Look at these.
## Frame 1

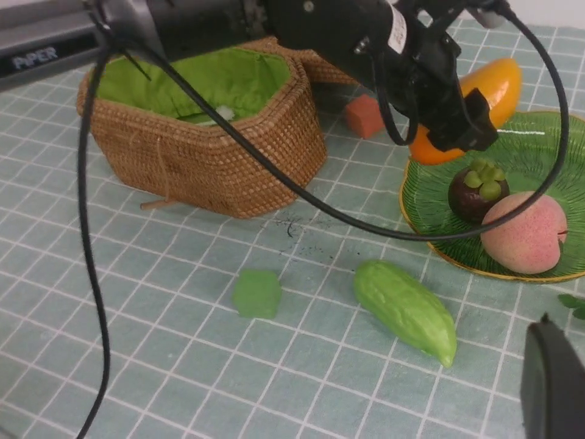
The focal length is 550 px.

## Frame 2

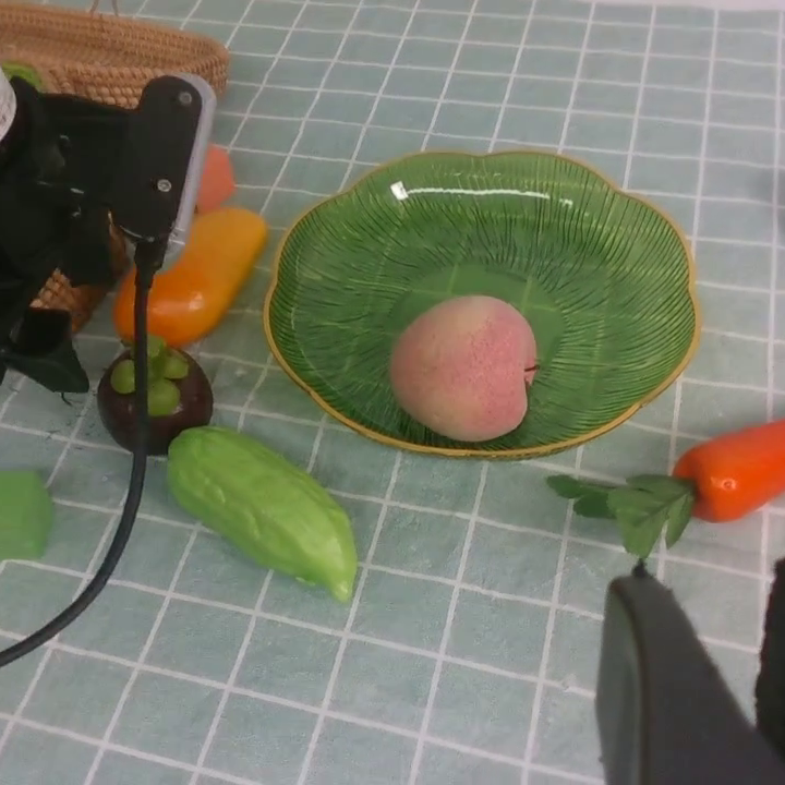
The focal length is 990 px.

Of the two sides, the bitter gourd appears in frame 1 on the right.
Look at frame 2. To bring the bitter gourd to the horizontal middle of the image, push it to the right.
